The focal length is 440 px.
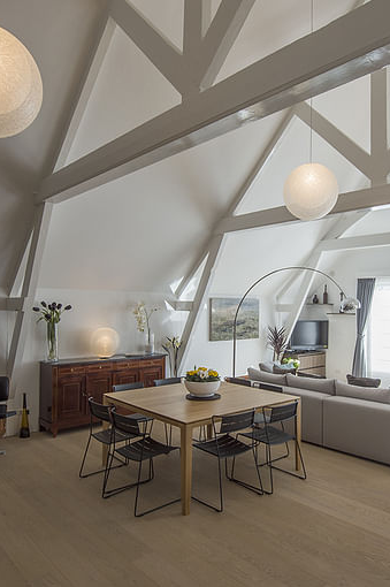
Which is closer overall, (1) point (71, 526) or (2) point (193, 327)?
(1) point (71, 526)

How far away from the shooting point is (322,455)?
195 inches

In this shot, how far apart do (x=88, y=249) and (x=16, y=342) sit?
1516 millimetres

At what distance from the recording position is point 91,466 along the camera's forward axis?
4821 millimetres

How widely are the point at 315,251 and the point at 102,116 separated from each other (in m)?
5.36

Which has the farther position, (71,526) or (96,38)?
(96,38)

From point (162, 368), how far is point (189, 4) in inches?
203

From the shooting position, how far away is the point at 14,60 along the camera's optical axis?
2.09 m

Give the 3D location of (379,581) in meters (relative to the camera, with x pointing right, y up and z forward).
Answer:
(1.16, -1.81, 2.60)

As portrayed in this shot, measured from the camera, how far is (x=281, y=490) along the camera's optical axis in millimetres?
4028

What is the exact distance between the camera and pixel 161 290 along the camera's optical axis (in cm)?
774

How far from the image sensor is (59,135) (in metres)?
4.70

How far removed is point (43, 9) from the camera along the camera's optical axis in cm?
393

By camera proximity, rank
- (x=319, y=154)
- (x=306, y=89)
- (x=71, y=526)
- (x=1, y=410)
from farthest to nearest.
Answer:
1. (x=319, y=154)
2. (x=1, y=410)
3. (x=71, y=526)
4. (x=306, y=89)

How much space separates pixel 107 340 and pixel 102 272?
1.01m

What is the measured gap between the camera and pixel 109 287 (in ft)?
23.1

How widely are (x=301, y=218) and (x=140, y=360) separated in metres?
3.86

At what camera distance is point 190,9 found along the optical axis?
9.41 feet

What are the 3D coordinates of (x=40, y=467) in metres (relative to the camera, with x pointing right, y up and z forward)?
(-1.61, -1.86, 4.82)

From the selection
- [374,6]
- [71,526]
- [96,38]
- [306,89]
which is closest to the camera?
[374,6]

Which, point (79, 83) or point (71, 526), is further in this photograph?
point (79, 83)

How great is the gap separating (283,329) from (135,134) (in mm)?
6764

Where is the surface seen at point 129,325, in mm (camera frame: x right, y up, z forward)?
(-1037, -533, 7350)
